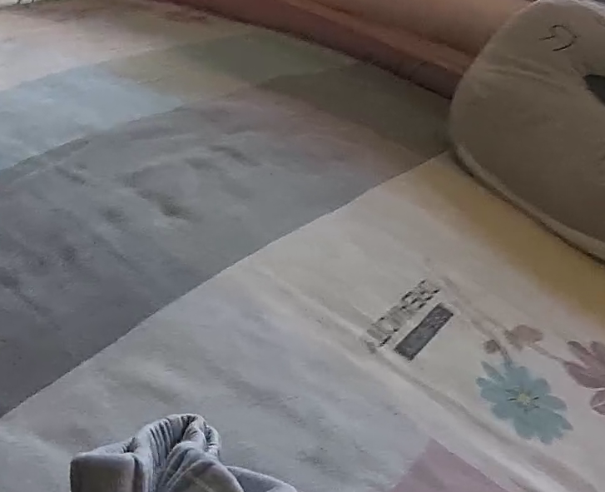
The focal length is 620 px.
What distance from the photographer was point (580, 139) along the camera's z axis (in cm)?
61.8

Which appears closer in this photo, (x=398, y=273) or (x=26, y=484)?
(x=26, y=484)

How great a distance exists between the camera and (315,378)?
354mm

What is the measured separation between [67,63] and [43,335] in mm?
541

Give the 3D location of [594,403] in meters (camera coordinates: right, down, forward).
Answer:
(0.216, 0.098, 0.403)

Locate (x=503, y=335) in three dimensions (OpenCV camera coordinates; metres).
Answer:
(0.150, 0.059, 0.439)

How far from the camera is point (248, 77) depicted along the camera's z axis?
80.1cm

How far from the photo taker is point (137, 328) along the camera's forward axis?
1.166ft

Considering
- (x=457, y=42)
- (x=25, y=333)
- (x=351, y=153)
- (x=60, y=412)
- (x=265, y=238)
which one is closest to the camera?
(x=60, y=412)

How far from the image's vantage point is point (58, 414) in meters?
0.290

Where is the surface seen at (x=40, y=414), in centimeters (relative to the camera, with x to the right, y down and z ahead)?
(-13.3, 8.4, 28.7)

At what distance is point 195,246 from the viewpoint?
1.440ft

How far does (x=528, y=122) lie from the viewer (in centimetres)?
64.1

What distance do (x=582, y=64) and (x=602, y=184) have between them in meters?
0.184

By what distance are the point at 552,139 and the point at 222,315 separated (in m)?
0.437

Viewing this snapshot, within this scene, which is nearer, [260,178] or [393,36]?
[260,178]

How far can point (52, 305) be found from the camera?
0.358 meters

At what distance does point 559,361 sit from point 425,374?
0.128m

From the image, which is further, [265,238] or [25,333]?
[265,238]

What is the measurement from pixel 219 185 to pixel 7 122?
0.244 meters

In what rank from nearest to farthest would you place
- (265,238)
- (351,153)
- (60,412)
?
(60,412) < (265,238) < (351,153)

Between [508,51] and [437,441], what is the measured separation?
53.1 cm

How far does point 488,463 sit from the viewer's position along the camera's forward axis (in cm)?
33.1
